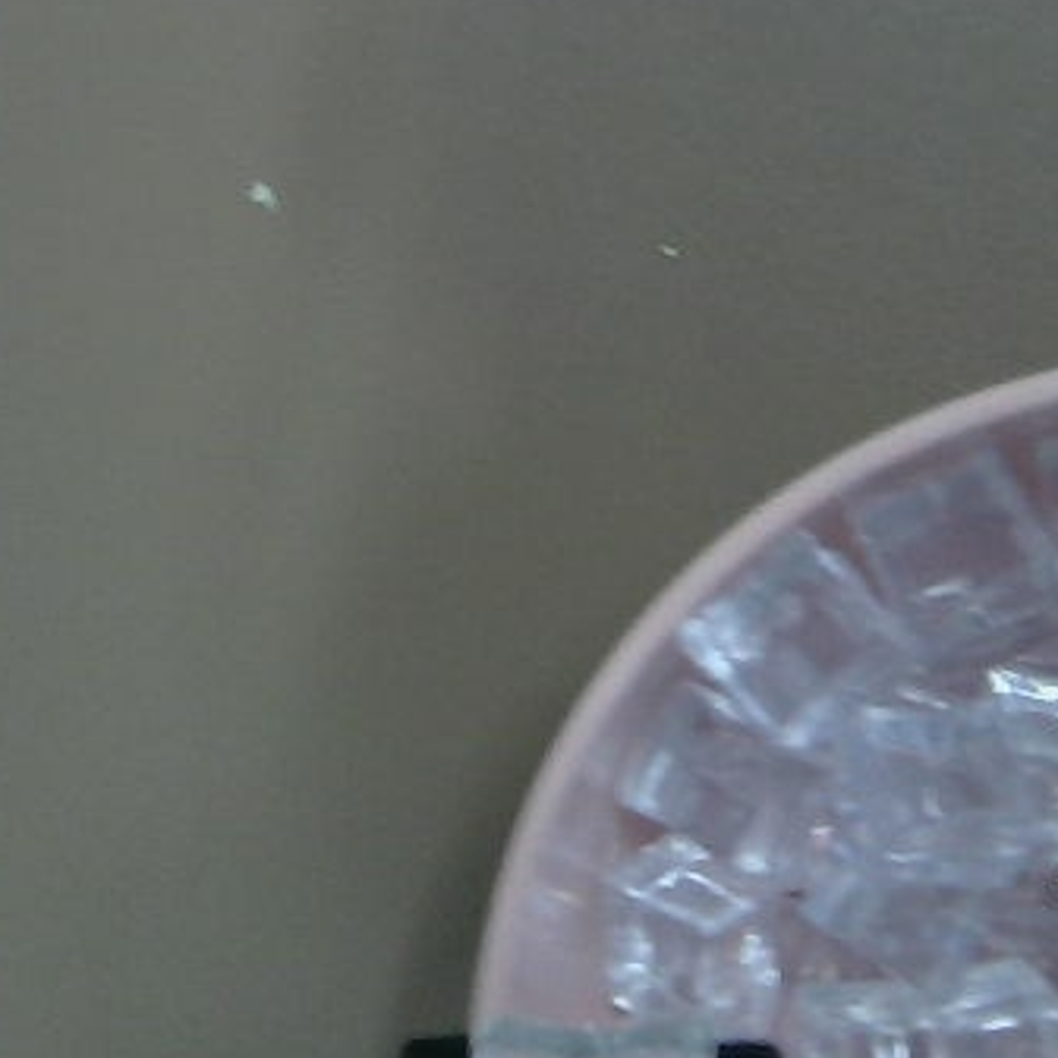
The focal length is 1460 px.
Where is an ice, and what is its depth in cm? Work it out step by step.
Position in the image: (955, 546)
Edges: (884, 594), (1045, 530)
Size in pixels = sqrt((1045 - 884)**2 + (594 - 530)**2) = 173 px
Physical size ~ 2.7 cm
Depth = focal length * physical size / size in pixels = 1460 * 2.7 / 173 = 22.8 cm
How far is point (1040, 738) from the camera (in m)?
0.224
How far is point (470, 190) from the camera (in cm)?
29.4
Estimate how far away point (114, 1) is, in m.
0.310
